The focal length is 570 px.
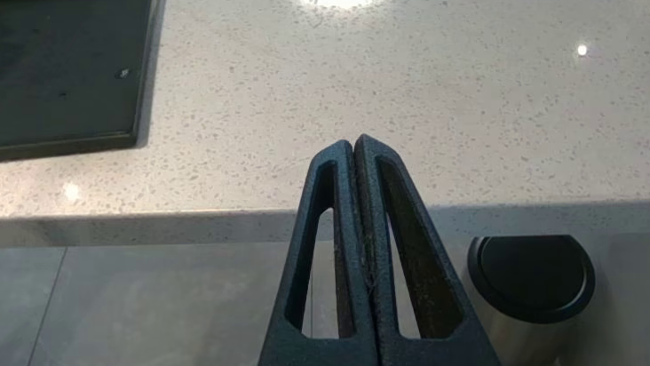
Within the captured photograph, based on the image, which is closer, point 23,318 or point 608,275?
point 608,275

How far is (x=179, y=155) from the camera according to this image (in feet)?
1.361

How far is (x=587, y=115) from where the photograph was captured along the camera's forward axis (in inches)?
16.87

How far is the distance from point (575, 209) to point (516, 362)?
28.25 inches

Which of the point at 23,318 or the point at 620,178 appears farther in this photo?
the point at 23,318

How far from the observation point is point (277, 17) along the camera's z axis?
52.1 centimetres

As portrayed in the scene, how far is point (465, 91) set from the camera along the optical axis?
0.450 meters

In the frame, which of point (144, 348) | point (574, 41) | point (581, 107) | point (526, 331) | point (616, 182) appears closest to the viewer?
point (616, 182)

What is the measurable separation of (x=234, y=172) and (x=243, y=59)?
127 millimetres

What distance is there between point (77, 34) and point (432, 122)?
12.92 inches

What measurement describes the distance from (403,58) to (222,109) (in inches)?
6.18

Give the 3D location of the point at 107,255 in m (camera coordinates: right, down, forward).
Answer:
(-0.516, 0.173, 1.331)

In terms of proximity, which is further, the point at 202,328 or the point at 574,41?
the point at 202,328

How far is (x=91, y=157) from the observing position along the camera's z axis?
41.7 centimetres

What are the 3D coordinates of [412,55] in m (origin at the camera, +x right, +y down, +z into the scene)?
(0.073, -0.106, 0.479)

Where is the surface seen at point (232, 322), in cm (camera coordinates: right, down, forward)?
(-20.2, 30.4, 122.1)

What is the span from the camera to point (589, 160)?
15.77 inches

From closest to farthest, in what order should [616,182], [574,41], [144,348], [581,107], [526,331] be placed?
[616,182]
[581,107]
[574,41]
[526,331]
[144,348]

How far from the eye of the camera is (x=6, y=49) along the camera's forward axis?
49.9 centimetres

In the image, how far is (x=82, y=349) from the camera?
1188 mm

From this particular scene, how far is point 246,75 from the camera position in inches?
18.46

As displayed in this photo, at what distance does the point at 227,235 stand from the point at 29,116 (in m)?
0.199

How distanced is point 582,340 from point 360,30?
0.804 metres
